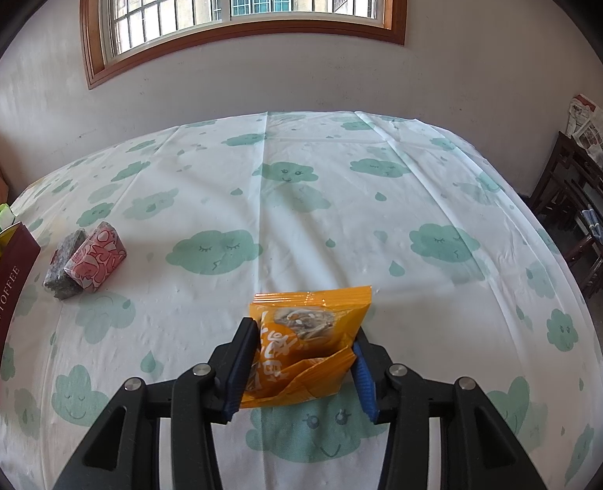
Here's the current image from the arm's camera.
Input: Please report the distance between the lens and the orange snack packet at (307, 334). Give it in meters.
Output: 0.093
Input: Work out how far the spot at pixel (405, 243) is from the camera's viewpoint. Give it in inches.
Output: 6.8
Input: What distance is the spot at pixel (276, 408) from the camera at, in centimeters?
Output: 9.6
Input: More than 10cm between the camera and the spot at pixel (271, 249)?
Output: Yes.
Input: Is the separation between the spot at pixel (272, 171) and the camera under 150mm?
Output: No.
